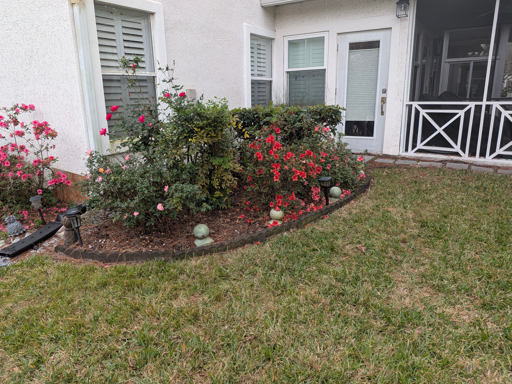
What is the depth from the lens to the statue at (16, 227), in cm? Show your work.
Edge pixels: (11, 215), (17, 235)
Physical size across the line of sight ≈ 21.1 cm
Size in the image = √((17 - 11)² + (235 - 215)²) = 21 px
Focal length ≈ 350 px
Depth = focal length × physical size / size in the image = 350 × 21.1 / 21 = 351.7 cm
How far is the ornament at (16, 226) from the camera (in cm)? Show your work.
Edge pixels: (11, 215), (16, 235)
Physical size across the line of sight ≈ 21.2 cm
Size in the image = √((16 - 11)² + (235 - 215)²) = 21 px
Depth = focal length × physical size / size in the image = 350 × 21.2 / 21 = 353.3 cm
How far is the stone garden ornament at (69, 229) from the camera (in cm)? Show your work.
Edge pixels: (64, 216), (71, 244)
Physical size across the line of sight ≈ 26.8 cm
Size in the image = √((71 - 64)² + (244 - 216)²) = 29 px
Depth = focal length × physical size / size in the image = 350 × 26.8 / 29 = 323.4 cm
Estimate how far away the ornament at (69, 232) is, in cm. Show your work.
Edge pixels: (65, 216), (71, 244)
Physical size across the line of sight ≈ 26.5 cm
Size in the image = √((71 - 65)² + (244 - 216)²) = 29 px
Depth = focal length × physical size / size in the image = 350 × 26.5 / 29 = 319.8 cm
